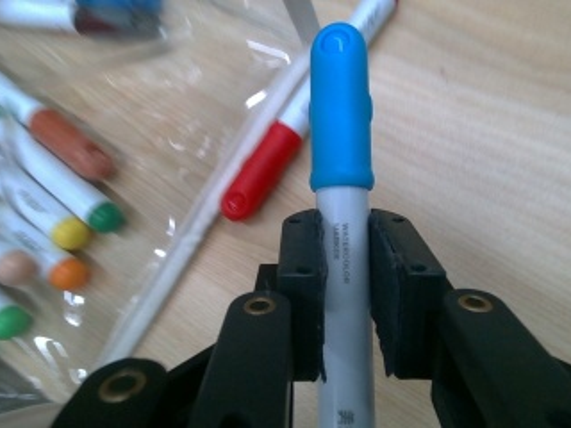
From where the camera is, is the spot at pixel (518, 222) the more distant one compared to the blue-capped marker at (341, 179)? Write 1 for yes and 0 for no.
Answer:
1
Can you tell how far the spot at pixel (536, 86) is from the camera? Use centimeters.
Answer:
16.6
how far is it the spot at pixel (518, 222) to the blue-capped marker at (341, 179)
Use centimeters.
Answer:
9.9
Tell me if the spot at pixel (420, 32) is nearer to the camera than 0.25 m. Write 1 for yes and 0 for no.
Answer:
1
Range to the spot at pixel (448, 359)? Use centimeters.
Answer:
6.9
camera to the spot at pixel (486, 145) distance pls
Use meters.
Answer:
0.165
